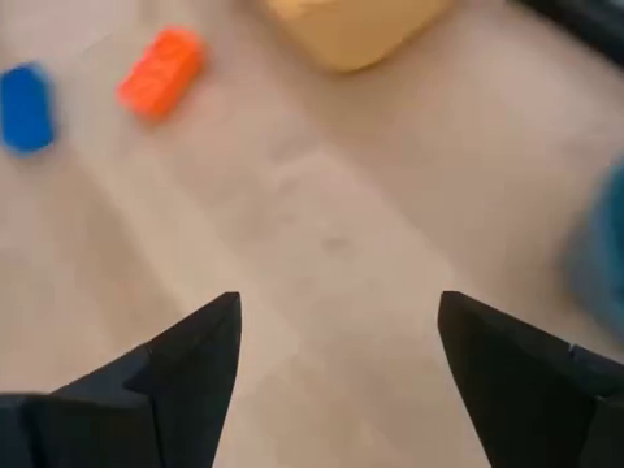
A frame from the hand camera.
fingertip distance (the orange-red block @ (151, 90)):
24.3 cm
fingertip offset to the blue block @ (25, 103):
21.3 cm to the left; 3.9 cm up; 22.5 cm forward
